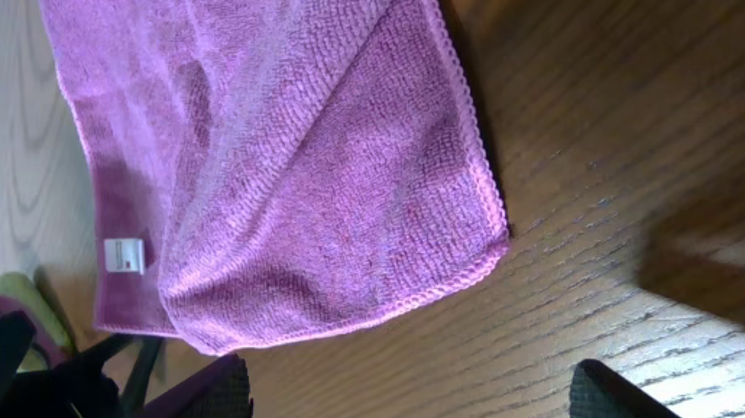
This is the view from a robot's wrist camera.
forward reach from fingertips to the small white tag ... 0.168 metres.
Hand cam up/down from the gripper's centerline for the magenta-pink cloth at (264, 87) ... Up.
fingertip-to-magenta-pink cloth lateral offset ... 0.046 metres to the left.
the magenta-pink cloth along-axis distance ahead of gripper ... 0.080 metres.
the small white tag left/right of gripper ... Left.
